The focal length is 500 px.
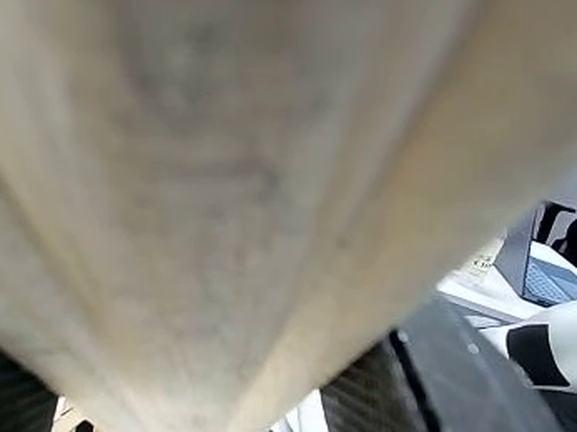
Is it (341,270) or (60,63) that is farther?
(341,270)

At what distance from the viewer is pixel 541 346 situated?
1.430 ft

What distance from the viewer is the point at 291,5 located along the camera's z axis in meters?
0.035

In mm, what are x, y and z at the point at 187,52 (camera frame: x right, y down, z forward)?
(-7, -12, 35)

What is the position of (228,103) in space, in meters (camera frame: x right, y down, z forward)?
(-0.005, -0.009, 0.038)

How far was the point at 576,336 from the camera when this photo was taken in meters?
0.418

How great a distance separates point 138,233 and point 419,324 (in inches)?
1.56

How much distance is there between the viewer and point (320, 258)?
54 millimetres

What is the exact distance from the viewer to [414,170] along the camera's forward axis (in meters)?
0.048

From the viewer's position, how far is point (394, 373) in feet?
0.208

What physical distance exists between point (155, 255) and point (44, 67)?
0.022 meters

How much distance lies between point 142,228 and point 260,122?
16 millimetres

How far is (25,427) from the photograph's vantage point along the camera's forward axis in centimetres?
6.7

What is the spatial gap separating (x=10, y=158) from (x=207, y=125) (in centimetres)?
1.8

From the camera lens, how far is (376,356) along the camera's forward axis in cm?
6.7

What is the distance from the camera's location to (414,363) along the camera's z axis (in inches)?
2.49

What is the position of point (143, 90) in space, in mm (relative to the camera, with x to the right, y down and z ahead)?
(-11, -10, 36)

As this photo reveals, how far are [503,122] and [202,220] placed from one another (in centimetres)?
2.7
